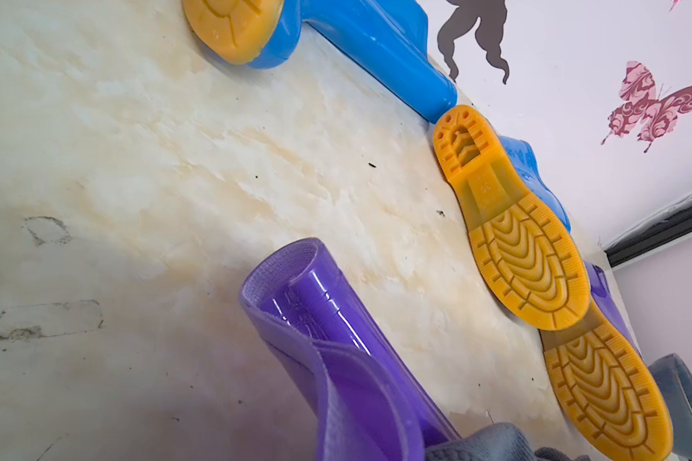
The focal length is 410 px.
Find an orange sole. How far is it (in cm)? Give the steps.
Pixel: (524, 248)
Endpoints: (434, 131), (575, 323)
Size in the image = √((575 − 434)² + (323 − 131)²) = 238 px
Physical size ≈ 23.4 cm
Depth = focal length × physical size ÷ size in the image = 410 × 23.4 ÷ 238 = 40.3 cm
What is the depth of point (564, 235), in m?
0.372
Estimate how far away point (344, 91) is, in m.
0.368
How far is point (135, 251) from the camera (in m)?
0.178
